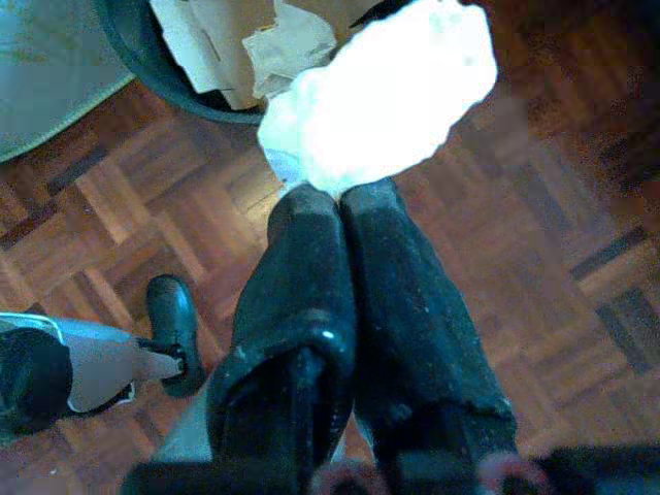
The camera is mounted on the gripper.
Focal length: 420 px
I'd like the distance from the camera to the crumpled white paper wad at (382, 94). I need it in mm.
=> roughly 79 mm
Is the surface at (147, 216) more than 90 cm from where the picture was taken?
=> no
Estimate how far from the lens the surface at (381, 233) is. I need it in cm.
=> roughly 6.5 cm
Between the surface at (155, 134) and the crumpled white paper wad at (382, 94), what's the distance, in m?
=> roughly 0.673 m
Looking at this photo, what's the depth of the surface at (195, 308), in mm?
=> roughly 689 mm
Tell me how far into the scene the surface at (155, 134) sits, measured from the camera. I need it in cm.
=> roughly 67.0 cm
